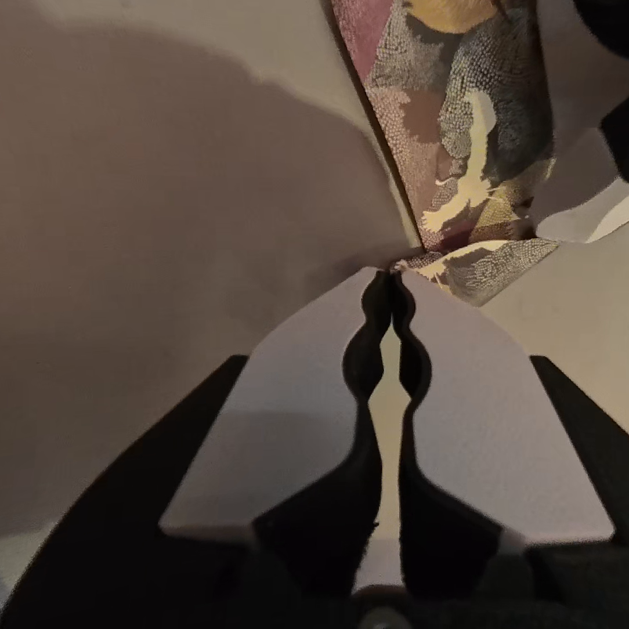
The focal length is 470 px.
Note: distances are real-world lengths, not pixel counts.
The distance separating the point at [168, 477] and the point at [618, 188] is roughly 0.09 m.
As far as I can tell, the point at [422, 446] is 0.07 m from the camera.
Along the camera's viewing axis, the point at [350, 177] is 0.13 m out.
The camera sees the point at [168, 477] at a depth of 0.07 m.
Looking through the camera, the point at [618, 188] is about 0.08 m away.
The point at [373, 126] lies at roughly 0.12 m from the camera.
